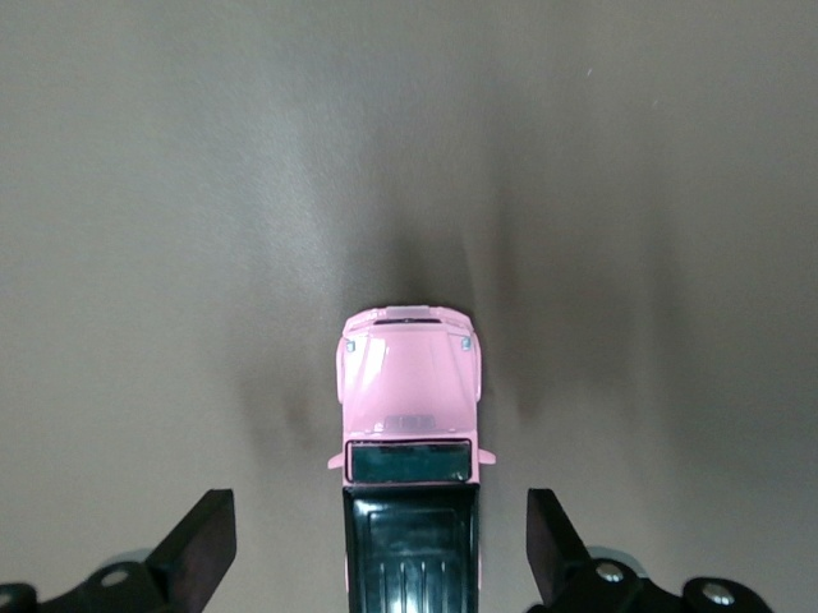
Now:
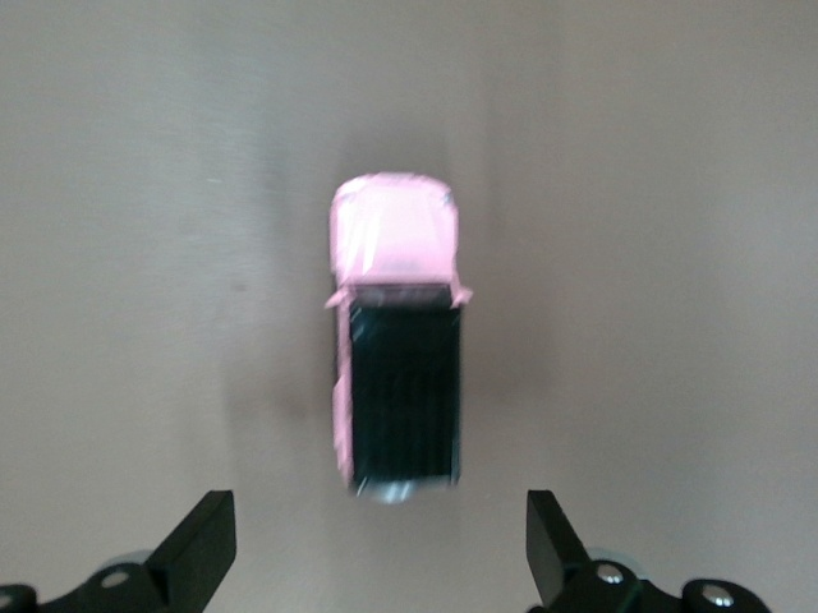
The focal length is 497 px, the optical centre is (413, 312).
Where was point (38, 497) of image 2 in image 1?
out of view
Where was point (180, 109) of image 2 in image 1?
out of view
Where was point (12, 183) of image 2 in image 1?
out of view
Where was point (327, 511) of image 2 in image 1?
out of view
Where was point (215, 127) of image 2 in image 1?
out of view
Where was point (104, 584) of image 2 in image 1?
on the gripper
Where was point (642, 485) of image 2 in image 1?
out of view
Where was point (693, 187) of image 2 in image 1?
out of view
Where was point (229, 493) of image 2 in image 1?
on the gripper
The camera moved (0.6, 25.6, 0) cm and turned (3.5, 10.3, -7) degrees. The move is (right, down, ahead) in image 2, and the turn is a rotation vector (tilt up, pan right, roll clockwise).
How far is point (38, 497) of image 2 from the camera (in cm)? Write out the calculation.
Match in image 1: out of view, so can't triangulate
Depth ≈ 20.6 cm
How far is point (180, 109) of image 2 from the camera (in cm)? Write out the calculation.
Match in image 1: out of view, so can't triangulate
Depth ≈ 19.1 cm
